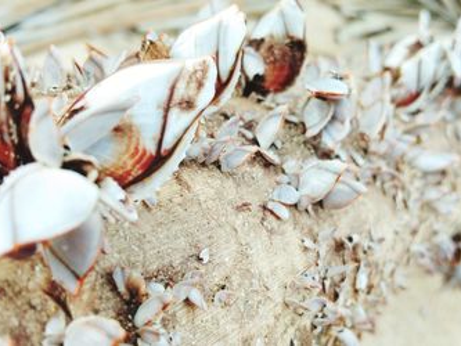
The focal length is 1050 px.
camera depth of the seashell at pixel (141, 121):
24 cm.
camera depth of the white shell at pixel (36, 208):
22 cm.
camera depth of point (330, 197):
32 cm.
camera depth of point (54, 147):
23 cm.
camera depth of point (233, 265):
28 cm.
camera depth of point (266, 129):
32 cm.
